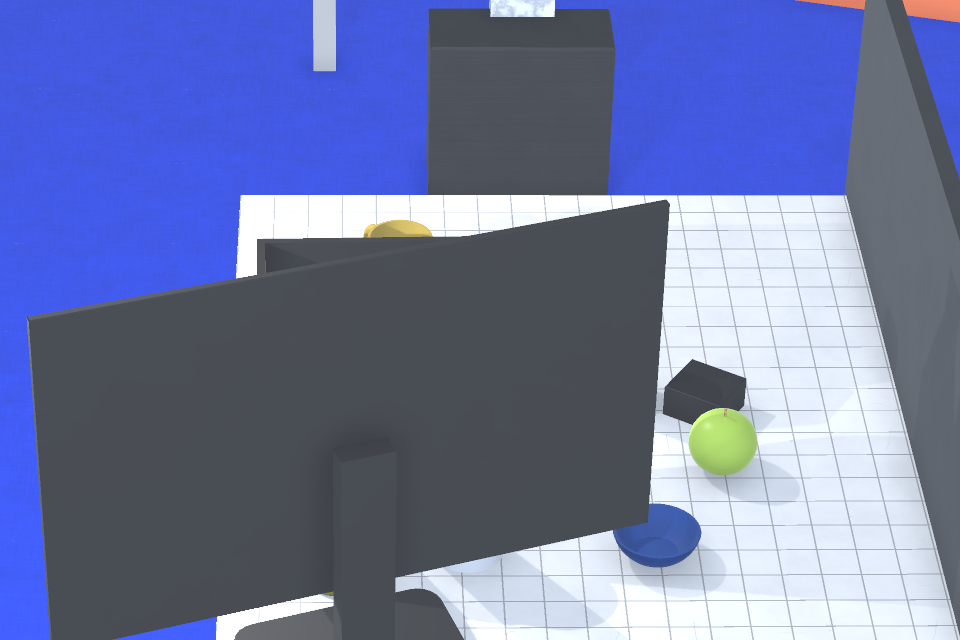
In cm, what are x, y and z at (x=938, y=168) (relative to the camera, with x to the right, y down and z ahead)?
(48.5, -16.0, 320.0)

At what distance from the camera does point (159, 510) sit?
2824 mm

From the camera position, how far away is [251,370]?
2774mm

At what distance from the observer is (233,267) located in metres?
5.212

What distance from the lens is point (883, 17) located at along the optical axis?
3522mm

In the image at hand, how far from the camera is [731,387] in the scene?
132.70 inches

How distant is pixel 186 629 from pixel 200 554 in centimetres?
156.9

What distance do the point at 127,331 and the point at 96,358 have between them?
0.037 meters

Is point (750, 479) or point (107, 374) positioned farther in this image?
point (750, 479)

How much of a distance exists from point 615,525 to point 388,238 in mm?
564

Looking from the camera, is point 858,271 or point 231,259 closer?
point 858,271

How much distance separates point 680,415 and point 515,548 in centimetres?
42.8

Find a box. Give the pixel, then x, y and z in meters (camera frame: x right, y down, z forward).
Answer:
(702, 392), at (0.247, 0.080, 3.361)

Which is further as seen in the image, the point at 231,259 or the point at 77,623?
the point at 231,259

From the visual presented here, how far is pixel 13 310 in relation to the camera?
200.29 inches

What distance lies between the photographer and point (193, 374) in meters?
2.753

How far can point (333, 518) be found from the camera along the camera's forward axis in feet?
9.522

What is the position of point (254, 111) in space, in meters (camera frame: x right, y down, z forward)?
(-0.421, -0.389, 5.653)
